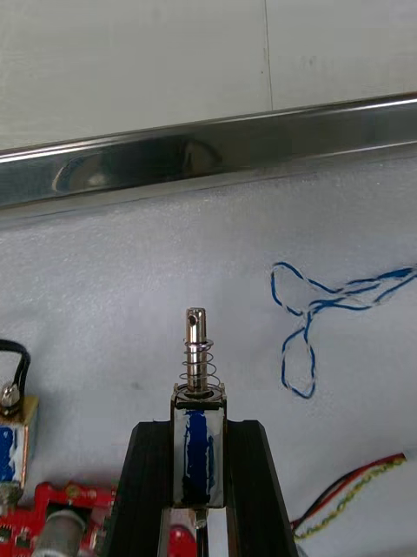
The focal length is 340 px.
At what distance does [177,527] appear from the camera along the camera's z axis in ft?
0.453

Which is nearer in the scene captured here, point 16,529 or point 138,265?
point 138,265

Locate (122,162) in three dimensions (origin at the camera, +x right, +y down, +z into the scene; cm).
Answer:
(-1.8, -2.5, 7.9)

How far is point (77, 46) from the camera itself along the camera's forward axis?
9.5cm

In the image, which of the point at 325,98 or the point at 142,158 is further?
the point at 325,98

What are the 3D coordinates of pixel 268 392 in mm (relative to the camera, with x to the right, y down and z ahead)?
(28, 50, 140)

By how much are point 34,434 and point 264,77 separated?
14.1cm

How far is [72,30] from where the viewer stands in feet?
0.307

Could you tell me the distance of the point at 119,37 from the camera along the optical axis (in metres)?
0.096

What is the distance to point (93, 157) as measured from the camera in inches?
3.04

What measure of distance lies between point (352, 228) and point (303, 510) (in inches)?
5.56

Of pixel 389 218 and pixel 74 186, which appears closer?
pixel 74 186

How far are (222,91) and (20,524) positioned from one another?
18.0 cm

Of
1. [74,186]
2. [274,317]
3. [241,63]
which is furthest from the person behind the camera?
[274,317]

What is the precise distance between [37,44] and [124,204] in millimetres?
49

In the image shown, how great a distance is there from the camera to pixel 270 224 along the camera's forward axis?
0.382 ft

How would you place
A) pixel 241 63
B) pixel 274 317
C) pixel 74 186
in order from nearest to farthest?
1. pixel 74 186
2. pixel 241 63
3. pixel 274 317

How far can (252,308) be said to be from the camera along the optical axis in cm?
12.6

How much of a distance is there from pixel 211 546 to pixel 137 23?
0.217m

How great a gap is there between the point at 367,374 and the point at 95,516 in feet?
0.410

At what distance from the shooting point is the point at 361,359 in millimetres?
141

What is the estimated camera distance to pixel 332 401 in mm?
146

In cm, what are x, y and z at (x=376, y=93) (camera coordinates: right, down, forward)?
(5.8, -5.8, 11.2)
